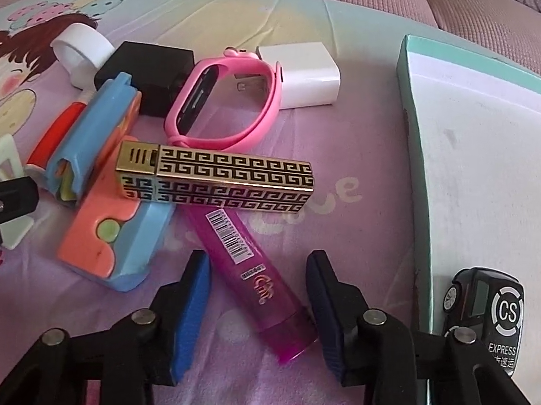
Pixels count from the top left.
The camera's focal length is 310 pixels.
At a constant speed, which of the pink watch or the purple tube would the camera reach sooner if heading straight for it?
the purple tube
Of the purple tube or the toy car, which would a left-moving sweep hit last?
the purple tube
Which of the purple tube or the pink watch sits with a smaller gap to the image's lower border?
the purple tube
